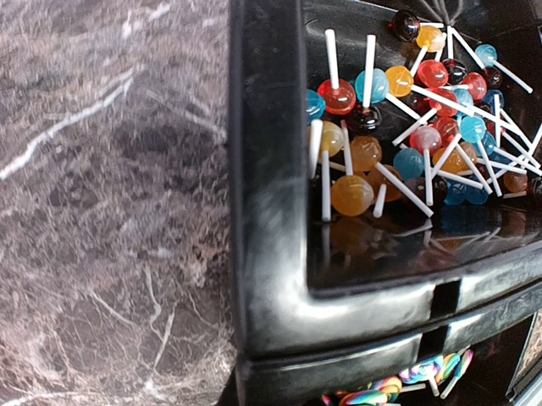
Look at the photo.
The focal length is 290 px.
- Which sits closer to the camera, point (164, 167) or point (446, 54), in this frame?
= point (446, 54)
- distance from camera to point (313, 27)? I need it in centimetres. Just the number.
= 10.7
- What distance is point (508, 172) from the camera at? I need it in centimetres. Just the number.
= 11.5
